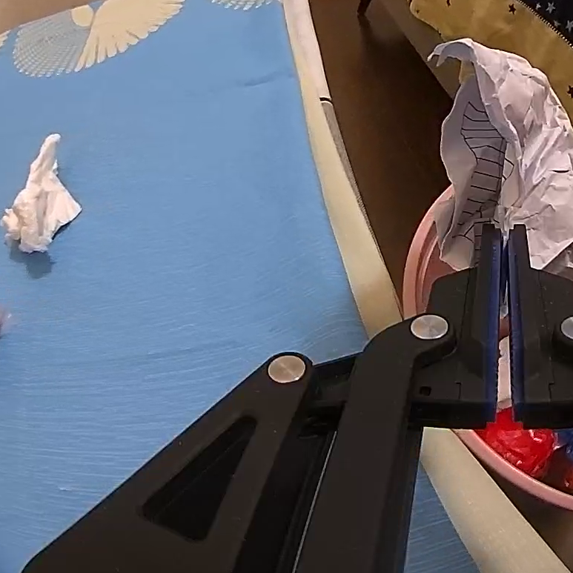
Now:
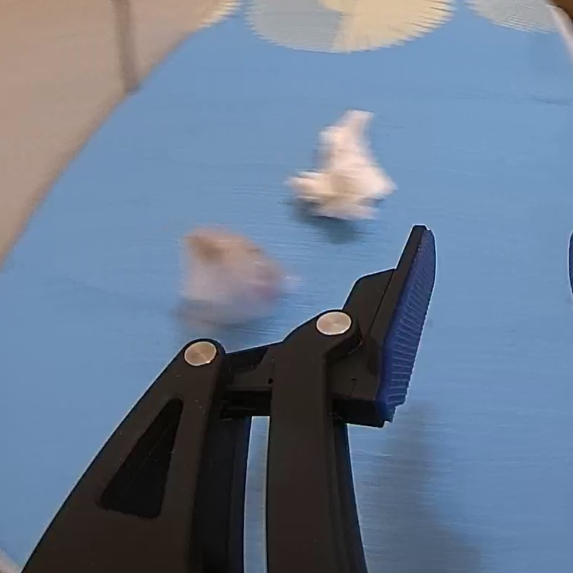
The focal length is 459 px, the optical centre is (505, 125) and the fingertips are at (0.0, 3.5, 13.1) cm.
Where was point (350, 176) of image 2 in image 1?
[23, 208]
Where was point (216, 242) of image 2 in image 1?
out of view
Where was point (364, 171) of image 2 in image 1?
[41, 200]
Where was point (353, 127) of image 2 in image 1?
[45, 153]
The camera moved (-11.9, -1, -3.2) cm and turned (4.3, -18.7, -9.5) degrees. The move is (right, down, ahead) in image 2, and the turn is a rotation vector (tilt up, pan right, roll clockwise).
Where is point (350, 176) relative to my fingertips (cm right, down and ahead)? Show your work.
Same point in image 1: (23, 208)
Lens distortion: too large to triangulate
Depth: about 24.5 cm
Right of the camera: about -8.7 cm
Down from the camera: about 2.9 cm
Offset = (right, down, depth) - fingertips = (-8.7, 2.9, 24.5) - (0.0, 3.5, 13.1) = (-8.7, -0.6, 11.4) cm
Between the fingers? no
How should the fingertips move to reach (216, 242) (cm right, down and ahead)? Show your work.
Same point in image 1: out of view, so can't triangulate
Depth: about 16.3 cm
Right of the camera: about -12.3 cm
Down from the camera: about 5.0 cm
Offset = (right, down, depth) - fingertips = (-12.3, 5.0, 16.3) - (0.0, 3.5, 13.1) = (-12.3, 1.5, 3.2) cm
Between the fingers? no
